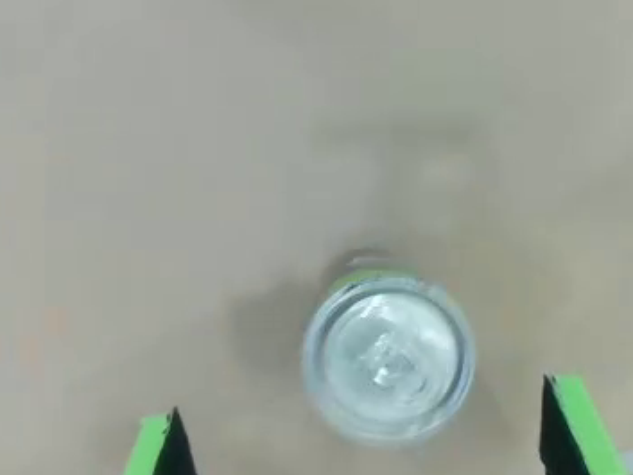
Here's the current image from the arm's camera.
Input: Range to the surface at (549, 219)?
a: 110.3 cm
b: 33.3 cm
c: 18.3 cm
d: 60.6 cm
Output: b: 33.3 cm
Input: Where along the depth axis is the surface at (325, 67), counting from the camera?
a: 33.0 cm
b: 72.2 cm
Output: a: 33.0 cm
Input: Tell me how far into the scene the surface at (173, 97) sits, measured from the camera.
a: 16.9 cm
b: 33.2 cm
Output: b: 33.2 cm
Input: the depth at the surface at (284, 147)?
a: 33.3 cm
b: 65.6 cm
Output: a: 33.3 cm
Input: From the camera, how far is the surface at (592, 43)?
a: 22.5 cm
b: 32.5 cm
Output: b: 32.5 cm
Input: From this vantage point, how far off is the surface at (303, 212)?
a: 17.6 cm
b: 33.5 cm
c: 4.9 cm
d: 9.3 cm
Output: b: 33.5 cm
